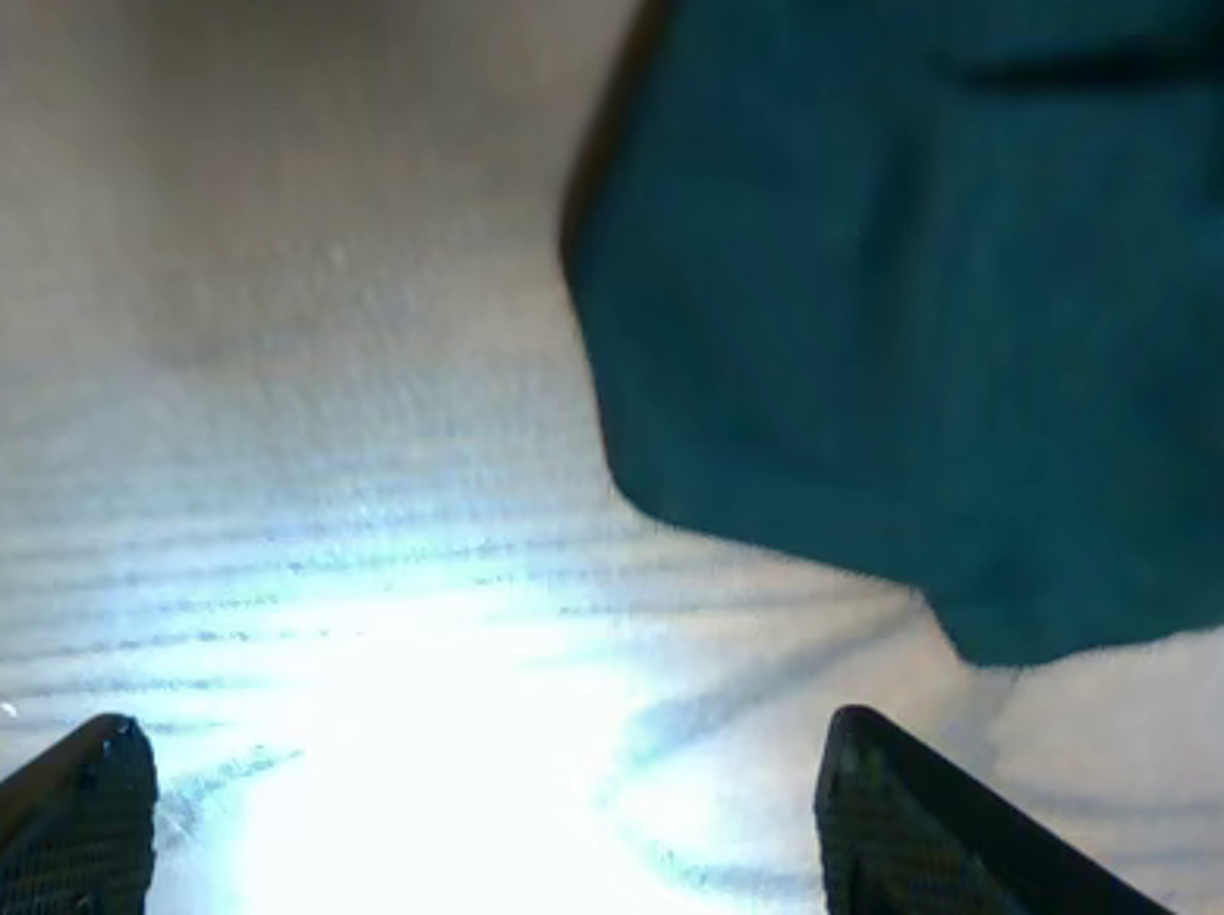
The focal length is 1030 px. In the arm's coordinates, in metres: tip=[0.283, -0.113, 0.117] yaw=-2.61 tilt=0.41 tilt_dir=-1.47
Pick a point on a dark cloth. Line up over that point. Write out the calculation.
Dark cloth: pixel (1017, 240)
Spot straight below the gripper: (353, 504)
Error right in the picture ≈ 0.141 m
Error up in the picture ≈ 0.058 m
Picture right, in the arm's axes = (cos(yaw), sin(yaw)) = (cos(-2.61), sin(-2.61)) = (-0.862, -0.507)
Picture up, in the arm's axes = (-sin(yaw), cos(yaw)) = (0.507, -0.862)
Move = error right × picture right + error up × picture up = 0.141 × (-0.862, -0.507) + 0.058 × (0.507, -0.862) = (-0.092, -0.121) m
Target = tip + move = (0.283, -0.113) + (-0.092, -0.121) = (0.191, -0.234) m
Length of the move = √((-0.092)² + (-0.121)²) = 0.152 m
Already lined up (within 0.02 m)? 0.152 ≥ 0.02, so no
